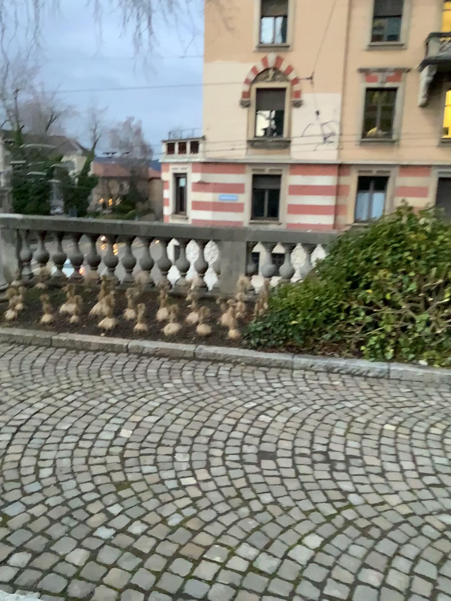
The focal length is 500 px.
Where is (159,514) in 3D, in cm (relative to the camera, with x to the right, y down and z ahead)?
(-32, 110, 247)

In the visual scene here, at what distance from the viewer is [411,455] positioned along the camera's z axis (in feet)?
10.2

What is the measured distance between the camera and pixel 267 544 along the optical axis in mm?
2285

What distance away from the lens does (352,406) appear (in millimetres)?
3811

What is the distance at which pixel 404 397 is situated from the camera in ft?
13.2

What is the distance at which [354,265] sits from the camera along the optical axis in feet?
15.7

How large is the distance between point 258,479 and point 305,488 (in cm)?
27

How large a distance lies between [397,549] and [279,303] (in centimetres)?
284

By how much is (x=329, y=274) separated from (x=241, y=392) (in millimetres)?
1565

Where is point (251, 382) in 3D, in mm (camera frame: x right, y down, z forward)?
(227, 753, 4211)

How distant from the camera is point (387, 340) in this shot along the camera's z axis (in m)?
4.69

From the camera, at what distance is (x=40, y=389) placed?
12.8ft

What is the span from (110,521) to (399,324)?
3256mm

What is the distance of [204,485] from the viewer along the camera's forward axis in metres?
2.71

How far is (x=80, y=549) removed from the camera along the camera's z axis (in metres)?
2.21

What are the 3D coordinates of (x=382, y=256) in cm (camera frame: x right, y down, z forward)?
(149, -36, 468)

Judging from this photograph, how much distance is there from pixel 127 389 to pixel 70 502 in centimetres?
148

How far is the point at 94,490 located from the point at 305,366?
2491 millimetres

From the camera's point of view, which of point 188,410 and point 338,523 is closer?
point 338,523
